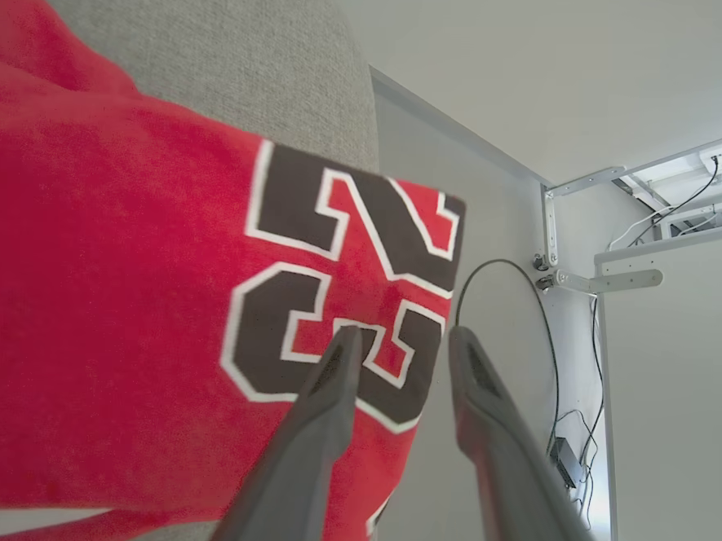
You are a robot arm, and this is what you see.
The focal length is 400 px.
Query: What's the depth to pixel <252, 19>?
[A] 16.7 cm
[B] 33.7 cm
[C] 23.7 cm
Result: C
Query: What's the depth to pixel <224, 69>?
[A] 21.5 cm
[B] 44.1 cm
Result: A
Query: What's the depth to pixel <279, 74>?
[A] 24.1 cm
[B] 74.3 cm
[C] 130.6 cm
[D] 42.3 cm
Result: A
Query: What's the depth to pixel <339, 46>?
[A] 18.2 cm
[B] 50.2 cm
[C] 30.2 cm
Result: C
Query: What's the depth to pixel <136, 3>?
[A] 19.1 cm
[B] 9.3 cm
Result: A
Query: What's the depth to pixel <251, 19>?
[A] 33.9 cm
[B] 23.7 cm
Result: B
